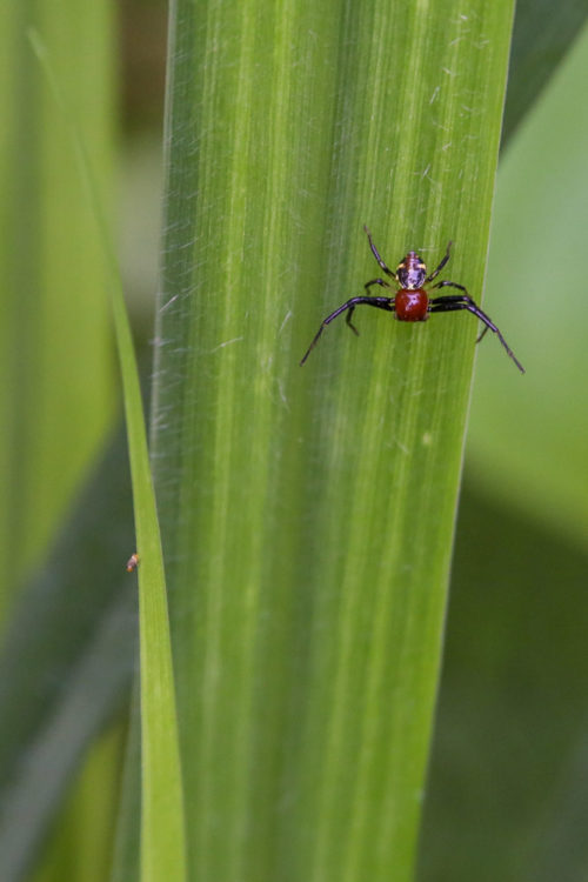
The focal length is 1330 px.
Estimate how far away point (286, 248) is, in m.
0.090
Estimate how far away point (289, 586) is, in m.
0.102
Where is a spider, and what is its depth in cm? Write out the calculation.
Pixel: (413, 298)
Endpoints: (335, 309), (488, 316)
Span in the image = sqrt((488 - 335)**2 + (316 - 309)**2) = 153 px
Actual span ~ 1.1 cm
Distance = focal length * actual span / span in the image = 1330 * 1.1 / 153 = 9.6 cm
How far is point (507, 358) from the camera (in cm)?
12.7
